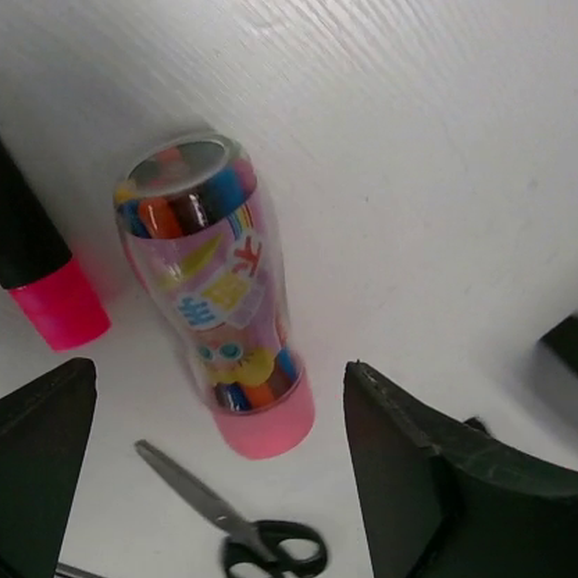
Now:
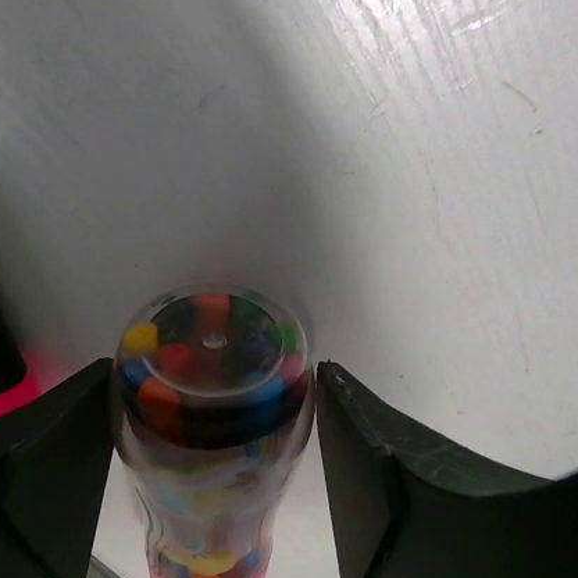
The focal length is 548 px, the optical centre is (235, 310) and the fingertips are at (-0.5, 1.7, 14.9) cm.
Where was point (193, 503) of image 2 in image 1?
[212, 299]
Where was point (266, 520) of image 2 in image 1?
[282, 316]
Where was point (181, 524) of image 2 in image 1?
[213, 334]
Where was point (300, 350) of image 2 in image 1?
[246, 160]
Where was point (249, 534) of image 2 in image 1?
[273, 327]
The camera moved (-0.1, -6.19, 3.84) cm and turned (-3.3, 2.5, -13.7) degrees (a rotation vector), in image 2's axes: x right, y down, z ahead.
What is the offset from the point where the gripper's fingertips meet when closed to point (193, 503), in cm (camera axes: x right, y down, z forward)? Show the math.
Same point in image 1: (212, 299)
Lens distortion: small
Without the rotation = (212, 299) rotated by (3.3, -2.5, 13.7) degrees = (195, 260)
Parallax in y = 260 − 503 = -243 px
Pixels from centre = 260 − 310 = -50 px
Depth = (focal length × move down − pixels from centre × move ahead) ÷ parallax = (548 × (-6.19) − (-50) × 3.84) ÷ (-243) = (-3392.12 − (-192)) ÷ (-243) = -3200.12 ÷ (-243) = 13.2 cm
Right of the camera = (x − centre x) × depth ÷ focal length = (193 − 235) × 13.2 ÷ 548 = -1.0 cm
Down from the camera = (y − centre y) × depth ÷ focal length = (503 − 310) × 13.2 ÷ 548 = 4.6 cm
From the fingertips = (right, down, depth) − fingertips = (-1.0, 4.6, 13.2) − (-0.5, 1.7, 14.9) = (-0.5, 2.9, -1.7) cm
Between the fingers? maybe
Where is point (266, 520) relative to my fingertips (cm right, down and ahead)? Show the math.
Same point in image 1: (282, 316)
Lens distortion: small
Without the rotation = (282, 316) rotated by (3.3, -2.5, 13.7) degrees = (259, 293)
Parallax in y = 293 − 520 = -227 px
Pixels from centre = 293 − 310 = -17 px
Depth = (focal length × move down − pixels from centre × move ahead) ÷ parallax = (548 × (-6.19) − (-17) × 3.84) ÷ (-227) = (-3392.12 − (-65.28)) ÷ (-227) = -3326.84 ÷ (-227) = 14.7 cm
Right of the camera = (x − centre x) × depth ÷ focal length = (266 − 235) × 14.7 ÷ 548 = 0.8 cm
Down from the camera = (y − centre y) × depth ÷ focal length = (520 − 310) × 14.7 ÷ 548 = 5.6 cm
From the fingertips = (right, down, depth) − fingertips = (0.8, 5.6, 14.7) − (-0.5, 1.7, 14.9) = (1.3, 3.9, -0.2) cm
Between the fingers? no
